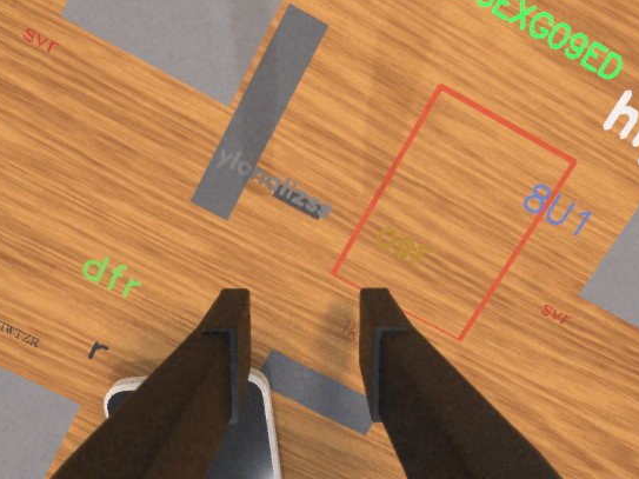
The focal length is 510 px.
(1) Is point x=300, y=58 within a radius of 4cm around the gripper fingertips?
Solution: no
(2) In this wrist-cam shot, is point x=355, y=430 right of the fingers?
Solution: yes
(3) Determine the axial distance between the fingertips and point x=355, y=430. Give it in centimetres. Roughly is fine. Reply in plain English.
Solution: The remaining forward travel before the fingers are even with point x=355, y=430 is 5cm.
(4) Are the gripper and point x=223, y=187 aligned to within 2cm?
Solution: no
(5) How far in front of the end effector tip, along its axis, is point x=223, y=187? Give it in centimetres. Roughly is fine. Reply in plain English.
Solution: Along the tool axis, point x=223, y=187 sits beyond the tool tip by 4cm.
